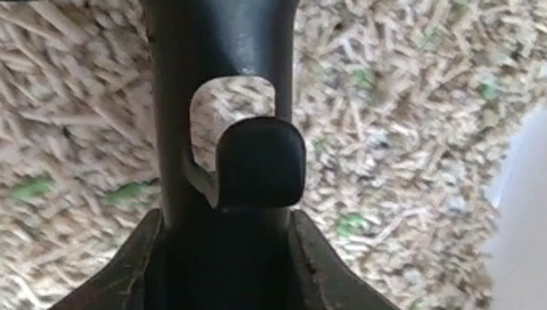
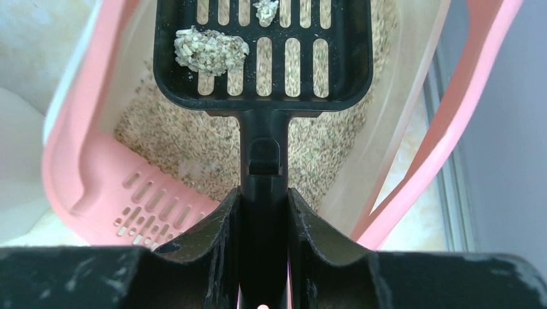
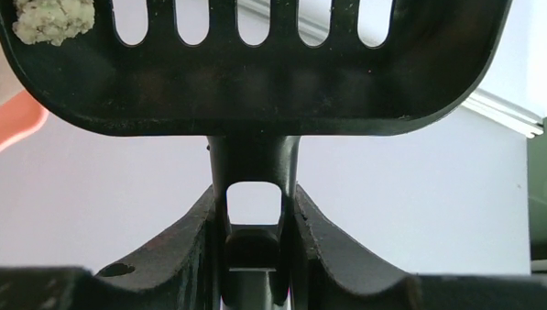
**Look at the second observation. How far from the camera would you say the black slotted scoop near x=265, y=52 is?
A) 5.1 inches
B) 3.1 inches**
A

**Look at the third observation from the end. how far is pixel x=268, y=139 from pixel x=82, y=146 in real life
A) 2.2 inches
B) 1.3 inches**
A

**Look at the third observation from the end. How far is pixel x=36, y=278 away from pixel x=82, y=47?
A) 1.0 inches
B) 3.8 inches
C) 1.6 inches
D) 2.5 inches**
D

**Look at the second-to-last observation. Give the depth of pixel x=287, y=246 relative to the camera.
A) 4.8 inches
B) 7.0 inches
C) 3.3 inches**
A

